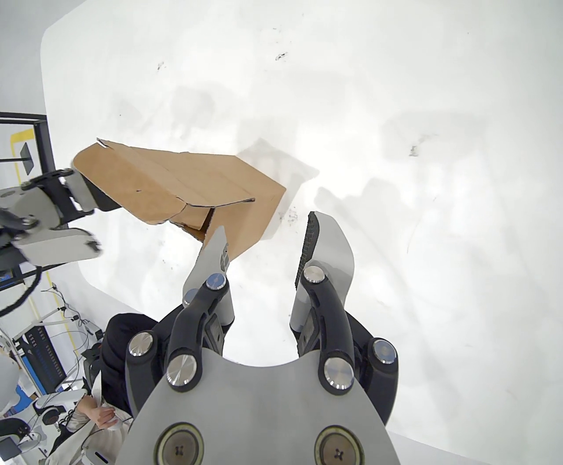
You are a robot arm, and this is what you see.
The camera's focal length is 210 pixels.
When the spot at column 129, row 298 and the spot at column 419, row 435 are compared by distance to the camera, the closer is the spot at column 419, row 435.
In camera coordinates, the spot at column 461, row 258 has a depth of 18.1 cm.
A straight line from the spot at column 393, row 301 to the spot at column 419, row 435 would be 20.4 cm long.
Measured from the camera, the closer of the spot at column 189, row 336 and the spot at column 414, row 411 is the spot at column 189, row 336.
The straight-line distance between the spot at column 461, row 258 and the spot at column 74, row 297 is 351.4 cm.
From the spot at column 129, row 298 to the spot at column 414, row 411 it is 56.4 cm.
Looking at the spot at column 74, row 297 and the spot at column 393, row 301, the one further back is the spot at column 74, row 297.
